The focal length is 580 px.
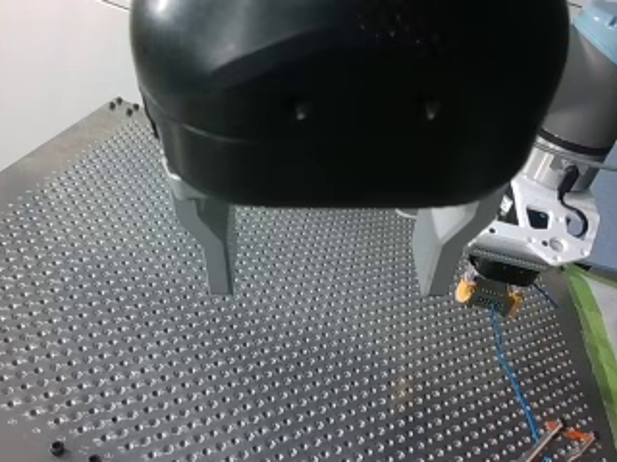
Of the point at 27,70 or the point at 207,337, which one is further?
the point at 27,70

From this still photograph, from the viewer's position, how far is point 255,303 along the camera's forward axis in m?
0.667

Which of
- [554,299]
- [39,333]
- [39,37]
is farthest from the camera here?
[39,37]

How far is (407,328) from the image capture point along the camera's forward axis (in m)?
0.722

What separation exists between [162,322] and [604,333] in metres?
0.637

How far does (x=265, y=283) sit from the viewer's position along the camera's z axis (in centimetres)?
70.3

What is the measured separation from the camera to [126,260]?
65.6 cm

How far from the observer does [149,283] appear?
2.084 ft

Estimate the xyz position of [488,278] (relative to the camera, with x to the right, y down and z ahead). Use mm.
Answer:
(185, 49, 608)

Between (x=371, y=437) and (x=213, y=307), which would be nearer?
(x=371, y=437)

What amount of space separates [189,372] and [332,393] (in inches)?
5.71

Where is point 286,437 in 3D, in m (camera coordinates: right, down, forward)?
(-0.020, 0.186, 0.521)

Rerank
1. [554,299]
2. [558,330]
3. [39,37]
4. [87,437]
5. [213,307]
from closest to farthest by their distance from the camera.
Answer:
[87,437] < [213,307] < [558,330] < [554,299] < [39,37]

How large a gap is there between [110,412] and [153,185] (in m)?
0.394

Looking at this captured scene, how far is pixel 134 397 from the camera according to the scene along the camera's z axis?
0.503 metres

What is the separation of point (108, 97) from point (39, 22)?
0.742ft

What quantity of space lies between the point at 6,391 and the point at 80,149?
0.445 m

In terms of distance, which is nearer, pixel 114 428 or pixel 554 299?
pixel 114 428

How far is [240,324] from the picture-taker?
627mm

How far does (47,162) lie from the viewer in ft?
2.532

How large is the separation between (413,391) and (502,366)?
152mm

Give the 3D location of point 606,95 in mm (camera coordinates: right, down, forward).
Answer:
(249, -113, 505)

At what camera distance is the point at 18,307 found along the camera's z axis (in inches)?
21.51
